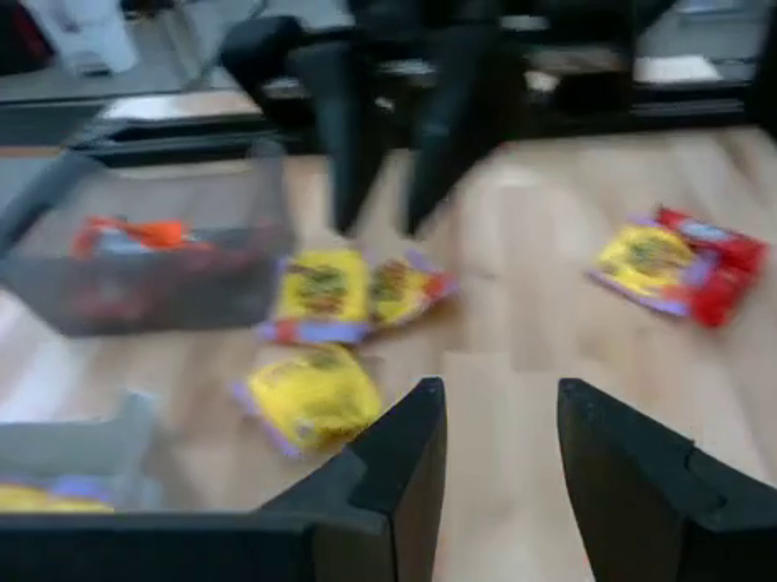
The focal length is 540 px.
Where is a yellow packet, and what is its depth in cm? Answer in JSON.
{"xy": [308, 393], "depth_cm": 33.3}
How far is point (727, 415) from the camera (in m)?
0.32
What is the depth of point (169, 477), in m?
0.27
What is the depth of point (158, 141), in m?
0.59
